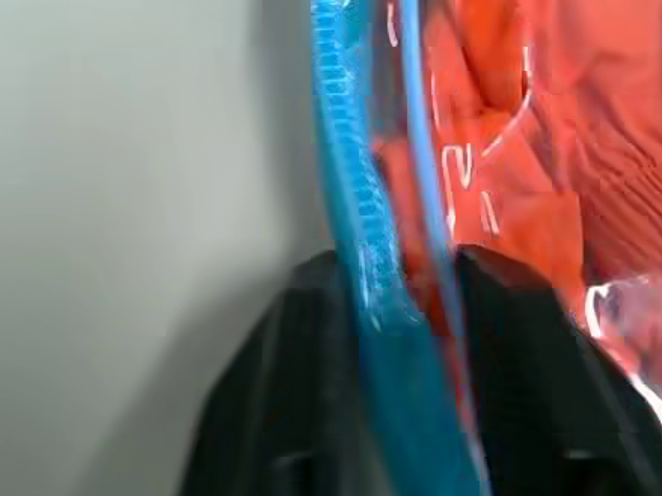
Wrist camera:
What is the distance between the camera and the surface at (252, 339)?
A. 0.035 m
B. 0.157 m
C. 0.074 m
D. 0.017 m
C.
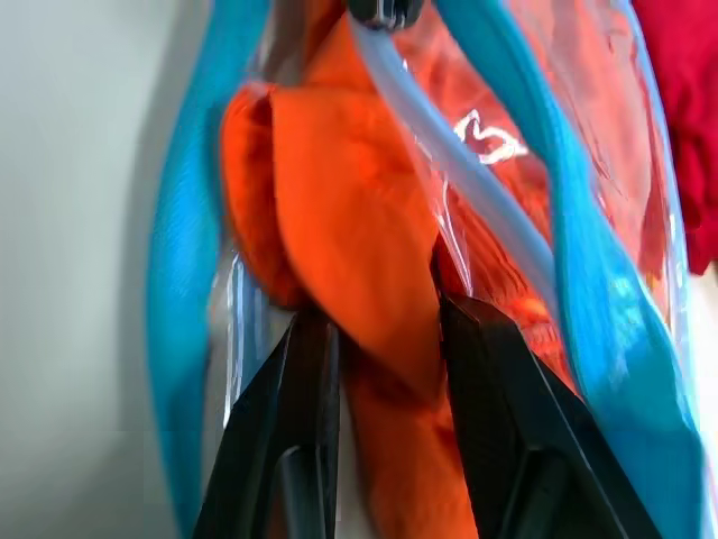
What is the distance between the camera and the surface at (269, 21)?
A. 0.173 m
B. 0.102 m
B.
